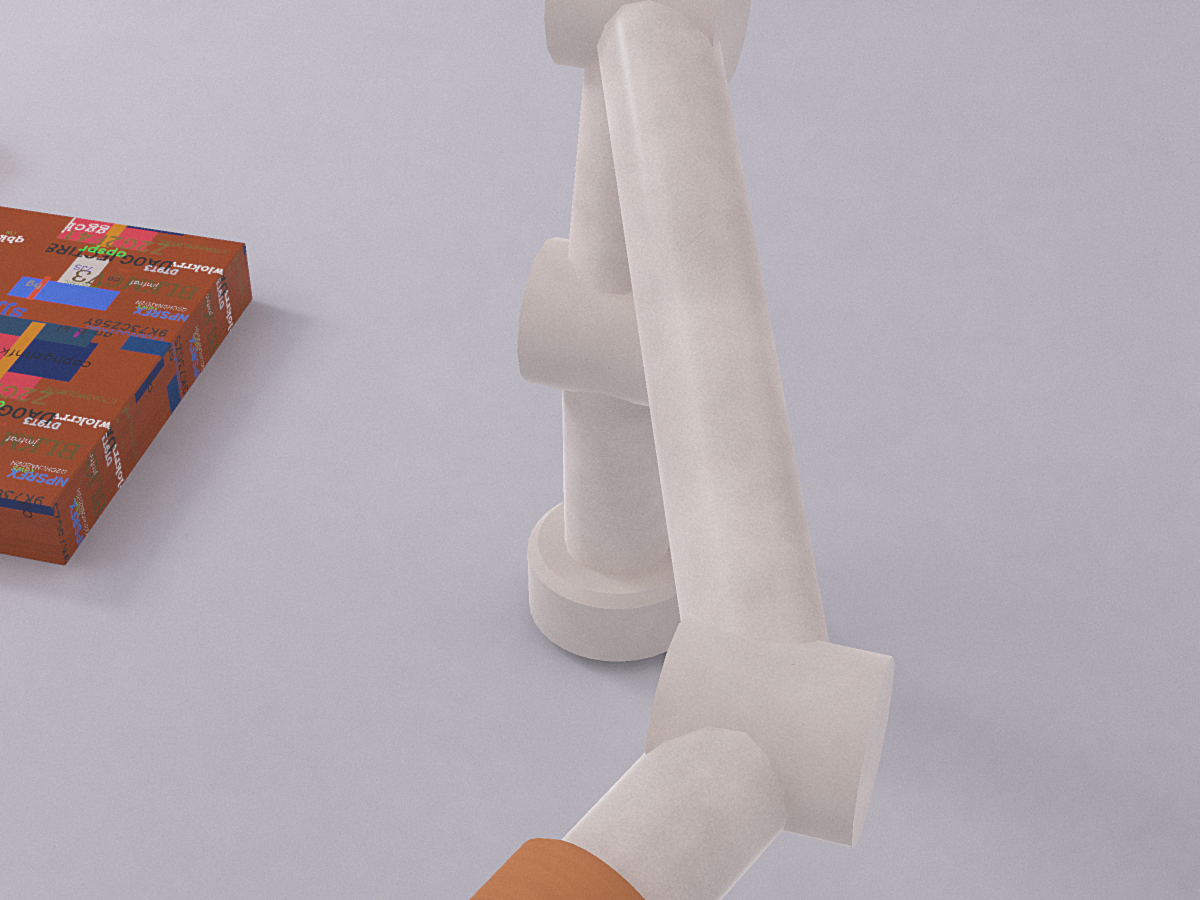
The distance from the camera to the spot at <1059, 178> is 1.058 m.
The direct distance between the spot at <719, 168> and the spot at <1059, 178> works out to 0.476 m.
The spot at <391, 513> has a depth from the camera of 0.853 m.
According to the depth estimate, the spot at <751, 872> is 0.705 m from the camera.
